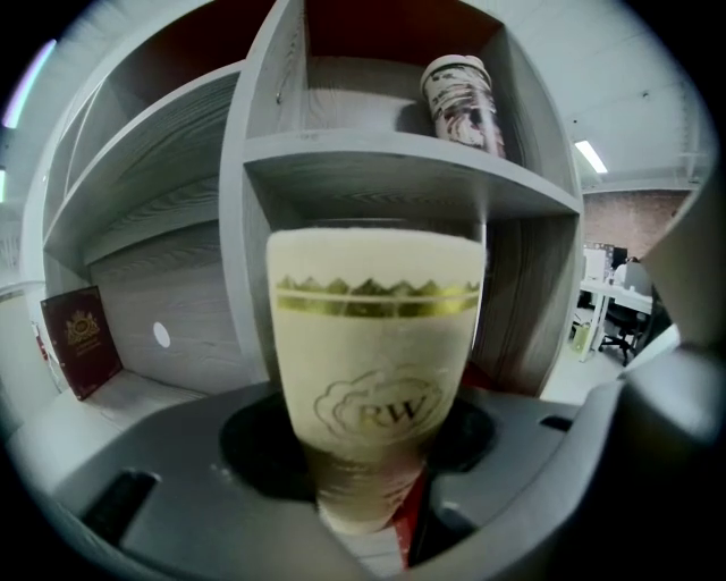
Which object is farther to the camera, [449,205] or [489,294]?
[489,294]

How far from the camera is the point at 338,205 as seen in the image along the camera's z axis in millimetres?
136

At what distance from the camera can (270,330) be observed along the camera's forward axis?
0.300 feet

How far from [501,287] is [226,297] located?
0.356 m

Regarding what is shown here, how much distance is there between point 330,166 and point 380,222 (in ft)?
0.444

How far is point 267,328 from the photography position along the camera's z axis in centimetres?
7.7

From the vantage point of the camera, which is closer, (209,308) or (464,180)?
(464,180)

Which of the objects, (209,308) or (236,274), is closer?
(236,274)

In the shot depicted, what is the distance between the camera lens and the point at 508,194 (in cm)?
8.8

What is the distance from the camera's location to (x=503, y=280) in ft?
0.592

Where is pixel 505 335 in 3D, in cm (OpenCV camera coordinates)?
(18.3, 5.7, 17.7)

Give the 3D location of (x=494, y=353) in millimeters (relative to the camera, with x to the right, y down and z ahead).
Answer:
(183, 86, 194)

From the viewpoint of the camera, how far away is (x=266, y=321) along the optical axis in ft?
0.252

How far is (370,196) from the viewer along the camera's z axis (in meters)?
0.115

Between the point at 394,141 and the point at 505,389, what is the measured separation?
0.281m

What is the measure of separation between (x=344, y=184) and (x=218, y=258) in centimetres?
19.4

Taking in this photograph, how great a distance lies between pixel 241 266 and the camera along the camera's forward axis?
62 millimetres

